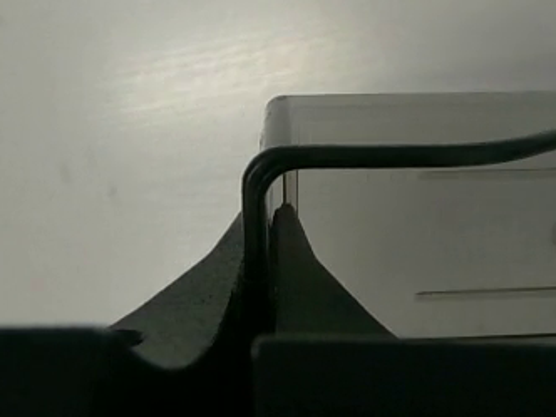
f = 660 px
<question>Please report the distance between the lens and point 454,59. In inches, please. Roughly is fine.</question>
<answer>12 inches</answer>
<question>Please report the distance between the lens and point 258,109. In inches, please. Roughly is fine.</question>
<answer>13 inches</answer>
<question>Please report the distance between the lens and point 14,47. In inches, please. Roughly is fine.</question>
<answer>13 inches</answer>
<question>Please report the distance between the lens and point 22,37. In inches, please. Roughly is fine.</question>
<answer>13 inches</answer>
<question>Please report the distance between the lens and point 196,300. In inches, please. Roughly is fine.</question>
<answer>4 inches</answer>
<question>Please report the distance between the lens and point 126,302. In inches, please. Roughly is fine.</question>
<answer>14 inches</answer>
